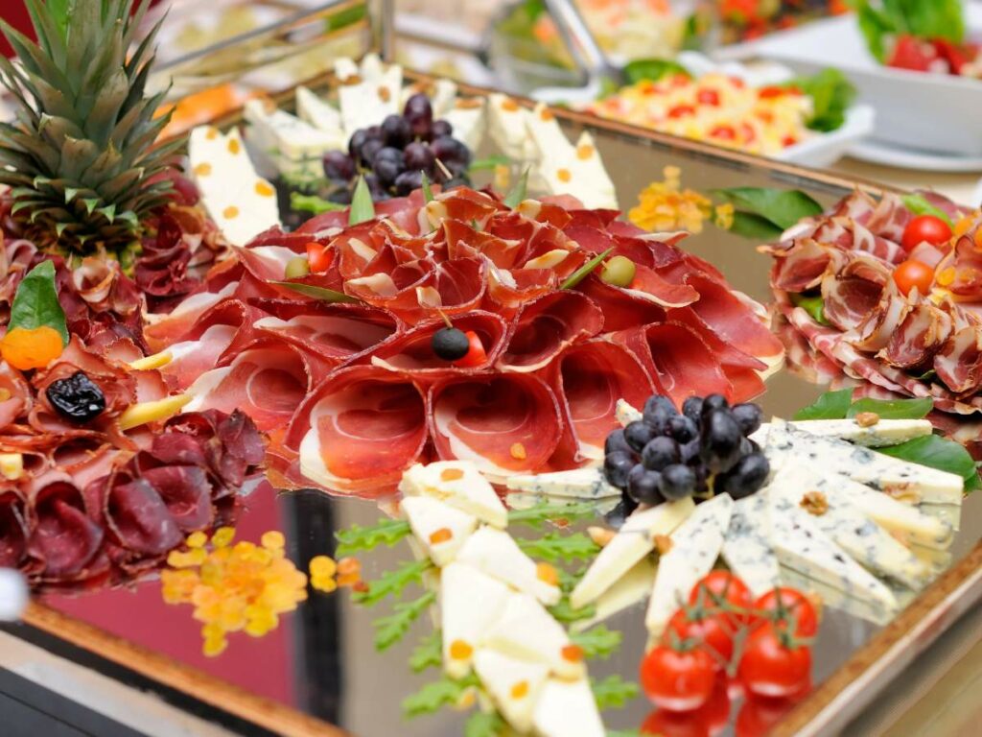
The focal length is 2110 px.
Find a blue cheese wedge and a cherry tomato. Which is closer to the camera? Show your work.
Blue cheese wedge: at (864, 465), depth ≈ 101.0 cm
Cherry tomato: at (678, 677), depth ≈ 87.0 cm
Compare the depths: 87.0 < 101.0
Closer to the camera: cherry tomato
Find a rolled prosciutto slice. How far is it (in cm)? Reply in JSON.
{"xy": [495, 421], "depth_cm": 106.4}
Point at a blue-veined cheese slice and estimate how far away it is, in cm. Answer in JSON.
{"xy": [688, 559], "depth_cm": 93.7}
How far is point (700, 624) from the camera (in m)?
0.89
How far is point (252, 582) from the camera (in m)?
0.95
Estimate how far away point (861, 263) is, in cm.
120.0
